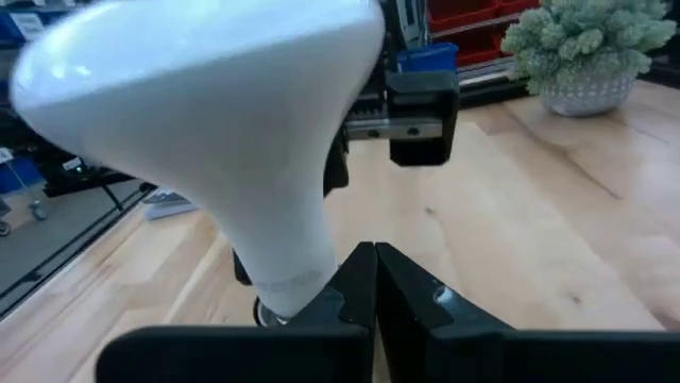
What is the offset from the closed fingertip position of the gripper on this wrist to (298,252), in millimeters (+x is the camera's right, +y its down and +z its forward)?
(-25, 1, 9)

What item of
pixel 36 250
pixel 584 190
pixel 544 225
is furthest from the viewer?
pixel 36 250

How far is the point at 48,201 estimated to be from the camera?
311.2 cm

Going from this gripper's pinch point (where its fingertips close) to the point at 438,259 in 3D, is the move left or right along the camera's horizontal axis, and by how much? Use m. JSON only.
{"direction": "right", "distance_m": 0.060}

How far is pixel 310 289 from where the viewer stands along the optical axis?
0.13 m

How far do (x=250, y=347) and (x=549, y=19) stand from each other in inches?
17.32

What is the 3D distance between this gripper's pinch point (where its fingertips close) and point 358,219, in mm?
215

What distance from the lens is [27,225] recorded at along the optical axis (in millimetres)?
2849

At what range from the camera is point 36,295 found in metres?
0.34

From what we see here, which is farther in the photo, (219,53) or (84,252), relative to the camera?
(84,252)

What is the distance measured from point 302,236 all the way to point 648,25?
1.361 feet

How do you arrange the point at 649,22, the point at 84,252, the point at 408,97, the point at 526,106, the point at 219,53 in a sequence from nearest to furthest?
the point at 219,53, the point at 408,97, the point at 649,22, the point at 84,252, the point at 526,106

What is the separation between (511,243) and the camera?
0.811ft

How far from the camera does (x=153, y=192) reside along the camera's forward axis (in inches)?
21.33

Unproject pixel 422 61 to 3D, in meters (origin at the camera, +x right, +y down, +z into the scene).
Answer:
(0.488, -0.802, 2.087)

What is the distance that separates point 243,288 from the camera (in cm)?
27.5

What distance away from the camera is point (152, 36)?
0.07 meters

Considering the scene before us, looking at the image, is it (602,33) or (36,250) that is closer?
(602,33)

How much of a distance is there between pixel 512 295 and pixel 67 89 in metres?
0.23

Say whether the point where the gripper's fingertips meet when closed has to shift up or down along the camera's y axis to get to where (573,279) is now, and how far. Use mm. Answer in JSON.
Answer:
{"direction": "down", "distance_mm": 33}

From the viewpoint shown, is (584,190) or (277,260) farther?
(584,190)

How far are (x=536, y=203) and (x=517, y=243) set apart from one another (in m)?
0.06

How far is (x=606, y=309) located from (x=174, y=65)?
0.746ft

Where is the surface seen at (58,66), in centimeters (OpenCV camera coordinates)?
(-5.8, -2.6, 7.0)

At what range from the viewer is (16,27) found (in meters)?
3.00

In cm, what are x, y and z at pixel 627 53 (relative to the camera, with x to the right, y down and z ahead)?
(27.8, -13.6, 33.3)

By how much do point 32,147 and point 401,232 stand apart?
0.68 m
